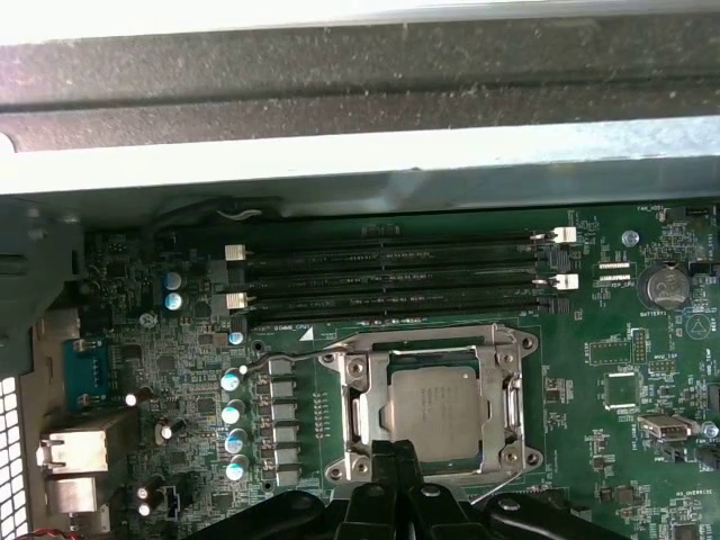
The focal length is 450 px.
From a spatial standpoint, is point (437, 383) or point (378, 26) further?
point (437, 383)

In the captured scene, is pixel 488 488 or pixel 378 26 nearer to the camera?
pixel 378 26

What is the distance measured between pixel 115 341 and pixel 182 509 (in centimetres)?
8.2

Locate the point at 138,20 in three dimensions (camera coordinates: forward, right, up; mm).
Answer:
(55, -27, 32)

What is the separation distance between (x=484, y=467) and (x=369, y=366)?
0.071 meters

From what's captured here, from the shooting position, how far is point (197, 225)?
0.204 m

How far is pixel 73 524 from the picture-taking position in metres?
0.191

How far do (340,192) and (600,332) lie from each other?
14.1 centimetres

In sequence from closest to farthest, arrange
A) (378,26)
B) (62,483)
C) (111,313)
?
(378,26), (62,483), (111,313)

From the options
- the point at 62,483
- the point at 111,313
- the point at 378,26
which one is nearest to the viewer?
the point at 378,26

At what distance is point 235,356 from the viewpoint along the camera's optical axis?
20.6 centimetres

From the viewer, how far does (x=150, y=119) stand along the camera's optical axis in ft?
0.187

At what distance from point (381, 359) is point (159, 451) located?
0.372 ft

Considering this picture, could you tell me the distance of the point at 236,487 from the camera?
20.8 centimetres

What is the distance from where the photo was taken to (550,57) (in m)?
0.056

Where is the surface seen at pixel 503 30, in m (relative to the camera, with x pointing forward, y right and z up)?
(0.056, 0.018, 0.031)

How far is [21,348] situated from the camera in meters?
0.170

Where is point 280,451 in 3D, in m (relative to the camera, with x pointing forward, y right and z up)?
(0.201, -0.035, -0.079)

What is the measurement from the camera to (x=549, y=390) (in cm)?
21.1

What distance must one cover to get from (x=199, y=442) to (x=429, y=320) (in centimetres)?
12.2

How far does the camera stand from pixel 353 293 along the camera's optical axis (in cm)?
20.5

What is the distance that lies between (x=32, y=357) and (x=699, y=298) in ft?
0.975
